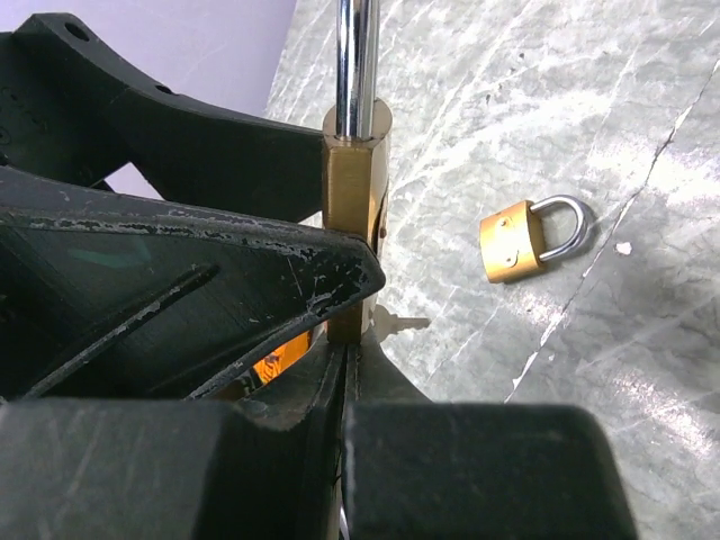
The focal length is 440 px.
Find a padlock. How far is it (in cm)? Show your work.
Position in the image: (513, 250)
Endpoints: (482, 255), (586, 215)
Apparent size = √((586 − 482)² + (255 − 215)²) = 111 px
True size ≈ 5.6 cm
Depth = focal length × true size ÷ apparent size = 440 × 5.6 ÷ 111 = 22.2 cm
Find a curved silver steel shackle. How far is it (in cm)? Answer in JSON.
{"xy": [358, 79], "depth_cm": 8.7}
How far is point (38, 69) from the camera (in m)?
0.140
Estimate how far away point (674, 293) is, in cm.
17.5
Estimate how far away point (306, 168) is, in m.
0.156
